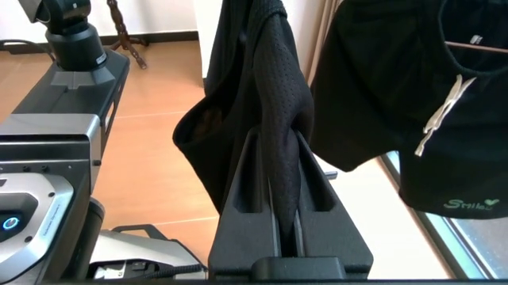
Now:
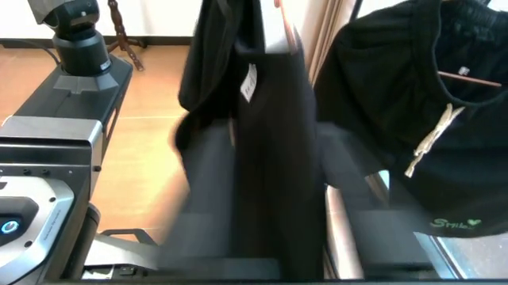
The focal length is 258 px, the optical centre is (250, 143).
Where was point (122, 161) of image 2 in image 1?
[130, 158]
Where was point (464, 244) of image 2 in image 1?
[482, 226]
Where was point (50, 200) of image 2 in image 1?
[49, 195]
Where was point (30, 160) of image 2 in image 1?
[29, 157]
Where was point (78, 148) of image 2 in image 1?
[76, 143]
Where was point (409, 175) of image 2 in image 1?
[419, 154]
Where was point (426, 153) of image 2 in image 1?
[436, 130]
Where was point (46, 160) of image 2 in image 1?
[45, 156]
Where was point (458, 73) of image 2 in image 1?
[469, 42]
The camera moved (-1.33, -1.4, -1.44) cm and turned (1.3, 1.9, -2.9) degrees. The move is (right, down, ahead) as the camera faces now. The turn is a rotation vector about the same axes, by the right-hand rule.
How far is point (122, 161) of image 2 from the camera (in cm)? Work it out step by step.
Same point in image 1: (130, 158)
Lens distortion: small
Without the rotation = (130, 158) rotated by (-1.3, -1.9, 2.9) degrees = (118, 158)
Shift in x = 118 − 122 = -4 px, too small to triangulate
Estimated depth ≈ 140.9 cm
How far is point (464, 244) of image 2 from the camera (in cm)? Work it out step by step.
Same point in image 1: (482, 226)
Lens distortion: too large to triangulate
Estimated depth ≈ 108.9 cm
